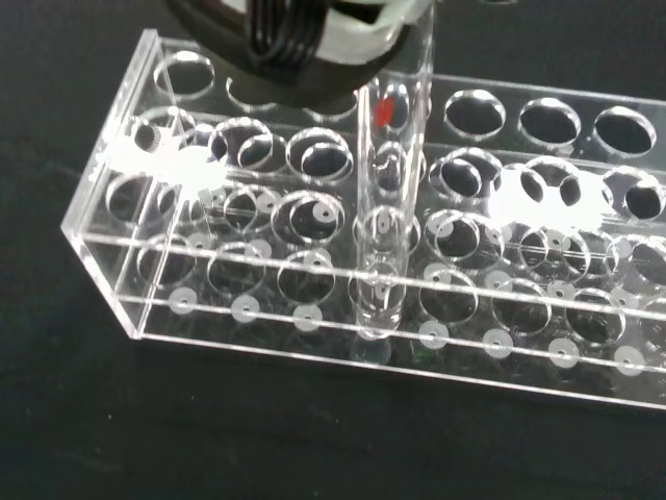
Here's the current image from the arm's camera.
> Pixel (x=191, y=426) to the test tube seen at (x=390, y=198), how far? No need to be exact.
11 centimeters
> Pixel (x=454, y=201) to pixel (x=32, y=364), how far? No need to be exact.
16 centimeters
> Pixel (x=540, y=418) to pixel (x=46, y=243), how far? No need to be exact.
20 centimeters
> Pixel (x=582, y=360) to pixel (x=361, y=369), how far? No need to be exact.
8 centimeters
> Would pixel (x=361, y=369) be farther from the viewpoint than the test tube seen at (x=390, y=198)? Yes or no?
yes
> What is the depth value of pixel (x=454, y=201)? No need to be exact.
20 centimeters
